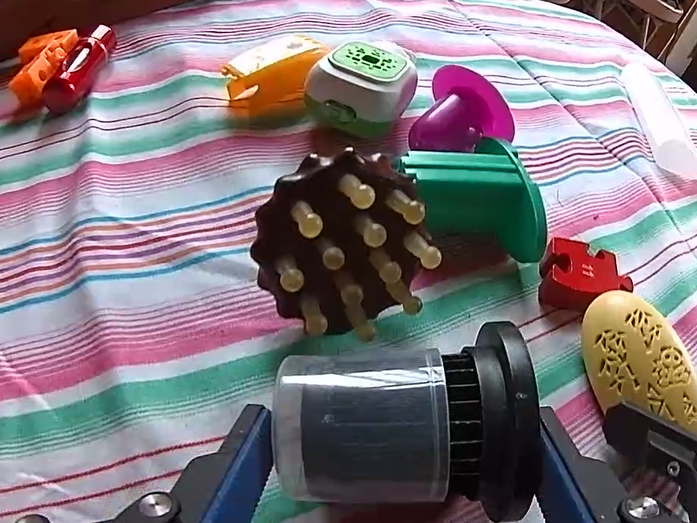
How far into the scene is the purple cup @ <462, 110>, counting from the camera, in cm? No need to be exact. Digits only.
22
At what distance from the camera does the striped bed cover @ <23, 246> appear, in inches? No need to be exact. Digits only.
6
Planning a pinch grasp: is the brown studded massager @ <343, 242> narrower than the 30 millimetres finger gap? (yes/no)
no
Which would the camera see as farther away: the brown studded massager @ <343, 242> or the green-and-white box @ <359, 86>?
green-and-white box
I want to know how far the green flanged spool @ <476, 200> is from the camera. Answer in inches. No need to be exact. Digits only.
8
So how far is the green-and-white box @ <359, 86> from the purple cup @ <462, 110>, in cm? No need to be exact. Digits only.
5
